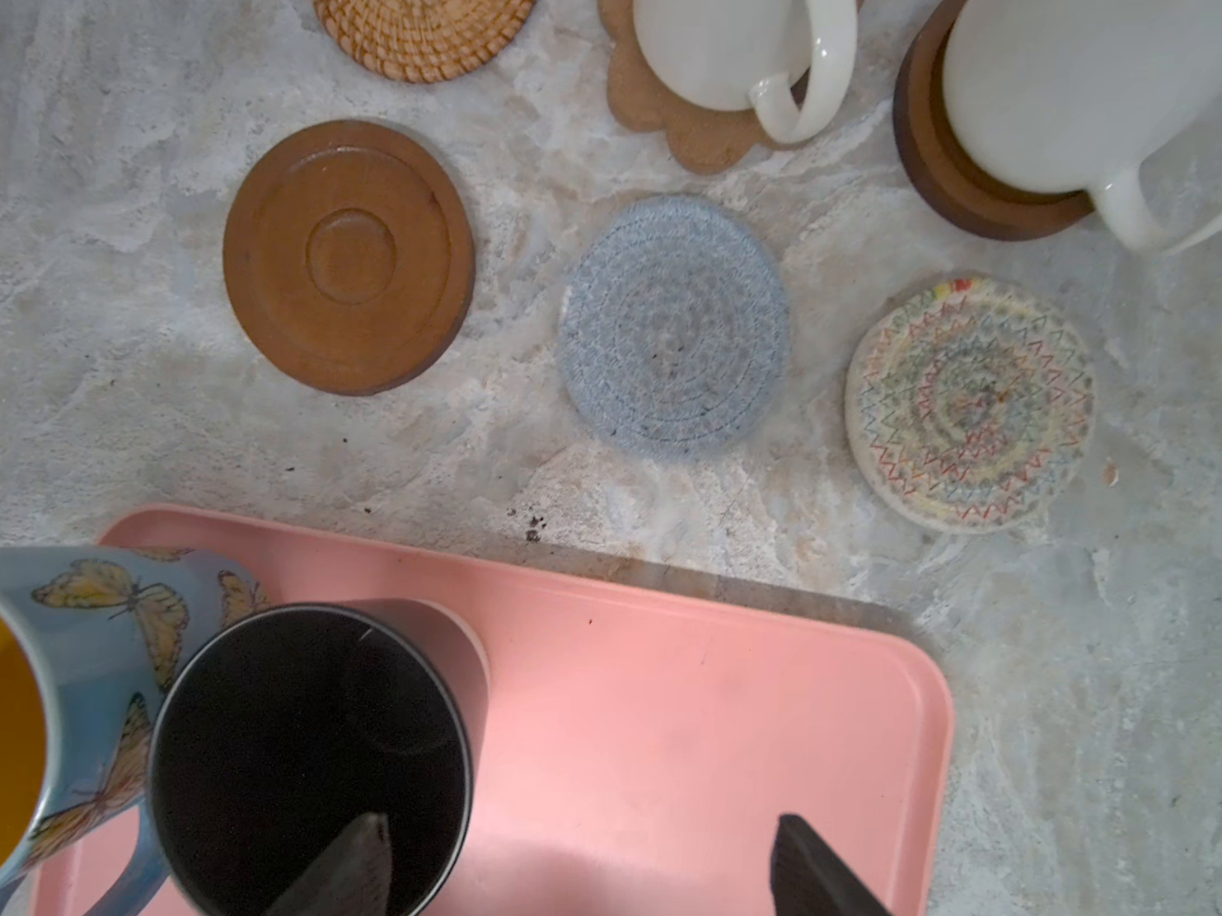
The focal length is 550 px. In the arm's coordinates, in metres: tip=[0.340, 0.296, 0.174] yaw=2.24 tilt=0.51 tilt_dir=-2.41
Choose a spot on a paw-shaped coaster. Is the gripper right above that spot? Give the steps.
Paw-shaped coaster: at (703, 141)
Where the gripper would land: (574, 668)
Gap right in the picture ≈ 0.060 m
Gap up in the picture ≈ 0.219 m
Picture right, in the arm's axes = (cos(yaw), sin(yaw)) = (cos(2.24), sin(2.24)) = (-0.620, 0.784)
Picture up, in the arm's axes = (-sin(yaw), cos(yaw)) = (-0.784, -0.620)
Move = gap right × picture right + gap up × picture up = 0.060 × (-0.620, 0.784) + 0.219 × (-0.784, -0.620) = (-0.209, -0.089) m
Goal = tip + move = (0.340, 0.296) + (-0.209, -0.089) = (0.131, 0.207) m
Distance to move = √((-0.209)² + (-0.089)²) = 0.227 m
Lined up (within 0.02 m)? 0.227 ≥ 0.02, so no
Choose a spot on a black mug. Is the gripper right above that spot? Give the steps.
Black mug: at (283, 727)
Where the gripper would land: (574, 668)
Gap right in the picture ≈ -0.105 m
Gap up in the picture ≈ -0.010 m
Picture right, in the arm's axes = (cos(yaw), sin(yaw)) = (cos(2.24), sin(2.24)) = (-0.620, 0.784)
Picture up, in the arm's axes = (-sin(yaw), cos(yaw)) = (-0.784, -0.620)
Move = gap right × picture right + gap up × picture up = -0.105 × (-0.620, 0.784) + (-0.010) × (-0.784, -0.620) = (0.073, -0.076) m
Goal = tip + move = (0.340, 0.296) + (0.073, -0.076) = (0.413, 0.220) m
Distance to move = √(0.073² + (-0.076)²) = 0.105 m
Lined up (within 0.02 m)? 0.105 ≥ 0.02, so no
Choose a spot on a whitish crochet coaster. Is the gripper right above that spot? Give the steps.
Whitish crochet coaster: at (968, 402)
Where the gripper would land: (574, 668)
Gap right in the picture ≈ 0.176 m
Gap up in the picture ≈ 0.110 m
Picture right, in the arm's axes = (cos(yaw), sin(yaw)) = (cos(2.24), sin(2.24)) = (-0.620, 0.784)
Picture up, in the arm's axes = (-sin(yaw), cos(yaw)) = (-0.784, -0.620)
Move = gap right × picture right + gap up × picture up = 0.176 × (-0.620, 0.784) + 0.110 × (-0.784, -0.620) = (-0.195, 0.070) m
Goal = tip + move = (0.340, 0.296) + (-0.195, 0.070) = (0.145, 0.366) m
Distance to move = √((-0.195)² + 0.070²) = 0.207 m
Lined up (within 0.02 m)? 0.207 ≥ 0.02, so no
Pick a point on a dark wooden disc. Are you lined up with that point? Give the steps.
Dark wooden disc: at (925, 163)
Where the gripper would land: (574, 668)
Gap right in the picture ≈ 0.155 m
Gap up in the picture ≈ 0.206 m
Picture right, in the arm's axes = (cos(yaw), sin(yaw)) = (cos(2.24), sin(2.24)) = (-0.620, 0.784)
Picture up, in the arm's axes = (-sin(yaw), cos(yaw)) = (-0.784, -0.620)
Move = gap right × picture right + gap up × picture up = 0.155 × (-0.620, 0.784) + 0.206 × (-0.784, -0.620) = (-0.258, -0.006) m
Goal = tip + move = (0.340, 0.296) + (-0.258, -0.006) = (0.082, 0.290) m
Distance to move = √((-0.258)² + (-0.006)²) = 0.258 m
Lined up (within 0.02 m)? 0.258 ≥ 0.02, so no
